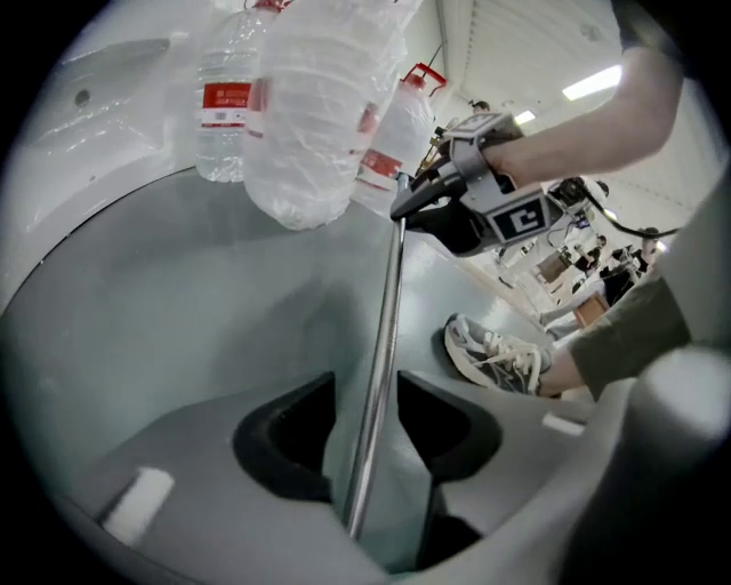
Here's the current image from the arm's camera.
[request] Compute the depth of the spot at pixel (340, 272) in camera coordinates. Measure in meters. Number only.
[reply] 0.291
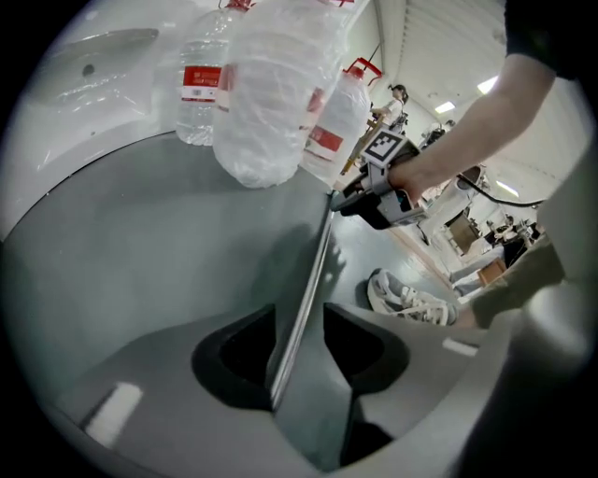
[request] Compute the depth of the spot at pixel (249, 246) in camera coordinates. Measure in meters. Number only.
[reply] 0.233
